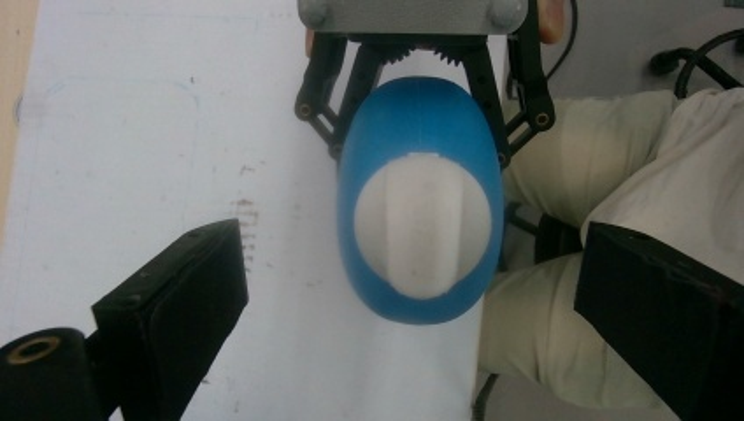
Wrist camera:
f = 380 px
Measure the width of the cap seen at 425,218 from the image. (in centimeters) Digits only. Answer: 3.6
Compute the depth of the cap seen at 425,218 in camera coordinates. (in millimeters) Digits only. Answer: 97
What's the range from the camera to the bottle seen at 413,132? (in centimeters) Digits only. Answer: 11.5
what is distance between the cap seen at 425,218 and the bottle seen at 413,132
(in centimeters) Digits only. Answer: 3.1
